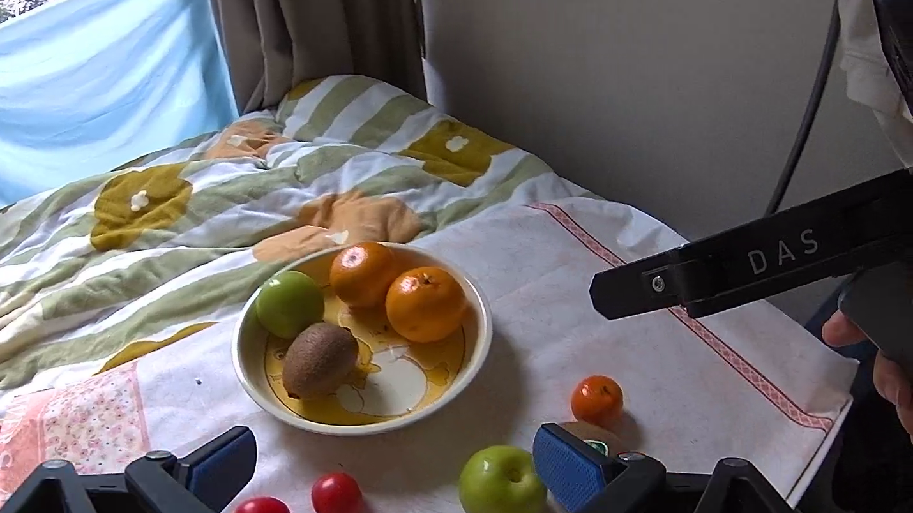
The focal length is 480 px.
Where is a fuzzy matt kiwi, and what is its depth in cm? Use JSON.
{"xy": [320, 361], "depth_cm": 32.3}
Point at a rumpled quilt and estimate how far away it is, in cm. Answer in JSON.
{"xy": [147, 226], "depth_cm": 84.8}
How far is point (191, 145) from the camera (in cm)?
116.1
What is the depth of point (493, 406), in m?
0.339
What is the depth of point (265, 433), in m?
0.335
